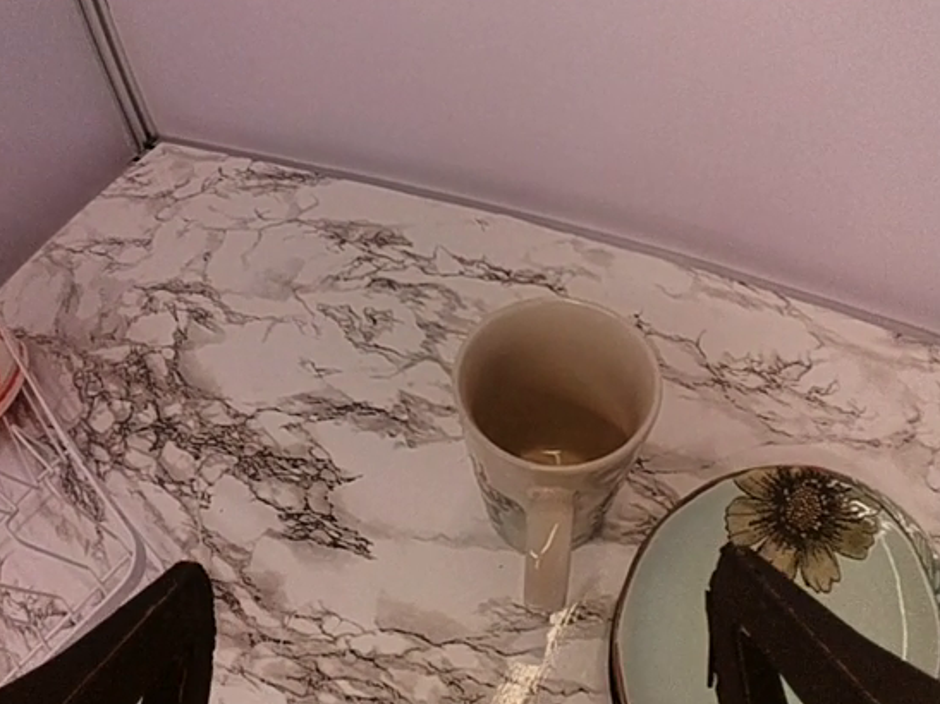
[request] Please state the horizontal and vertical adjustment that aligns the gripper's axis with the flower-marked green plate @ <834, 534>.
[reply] Shift 22.1 cm to the right and 15.5 cm down.
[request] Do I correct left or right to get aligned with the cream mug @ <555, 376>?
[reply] For the cream mug @ <555, 376>, it's right.
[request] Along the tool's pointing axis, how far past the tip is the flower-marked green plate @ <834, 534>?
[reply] 12.5 cm along the approach axis.
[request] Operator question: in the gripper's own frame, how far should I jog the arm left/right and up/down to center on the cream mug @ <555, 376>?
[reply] In the tool frame, pointing the fingers straight at the cream mug @ <555, 376> calls for a shift of 5.4 cm to the right and 7.9 cm down.
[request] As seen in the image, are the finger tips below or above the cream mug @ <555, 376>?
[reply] The finger tips appear below the cream mug @ <555, 376> in the image.
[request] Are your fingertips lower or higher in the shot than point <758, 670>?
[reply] The fingertips are higher in the shot.
